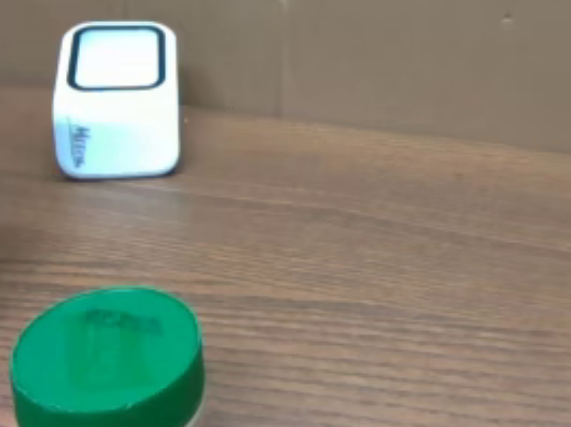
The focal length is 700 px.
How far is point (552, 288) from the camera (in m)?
0.439
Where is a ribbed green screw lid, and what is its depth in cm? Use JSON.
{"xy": [110, 348], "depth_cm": 24.7}
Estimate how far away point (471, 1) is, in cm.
58.7
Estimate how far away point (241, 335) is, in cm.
38.1
